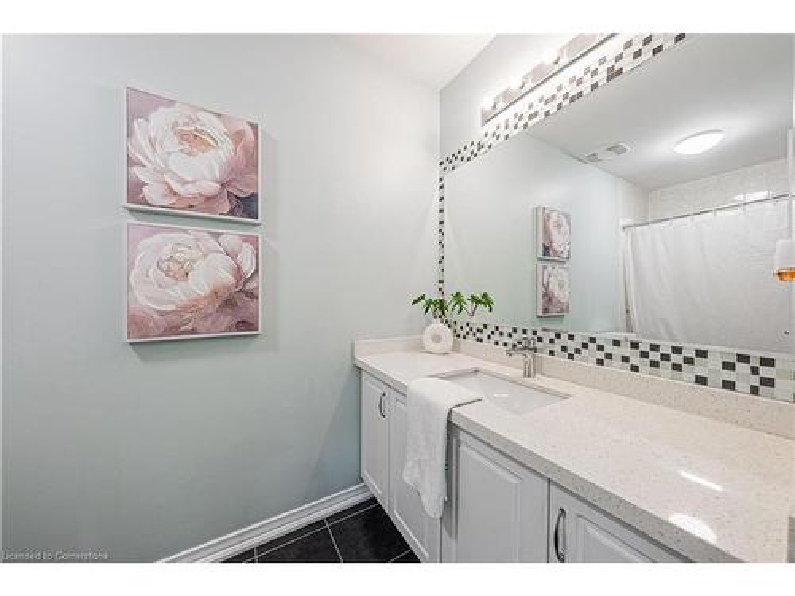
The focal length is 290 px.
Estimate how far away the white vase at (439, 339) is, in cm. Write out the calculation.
Edge pixels: (437, 319), (437, 354)
True span ≈ 19.7 cm
Apparent span = 354 - 319 = 35 px
Distance = focal length · true span / apparent span = 290 · 19.7 / 35 = 163.2 cm
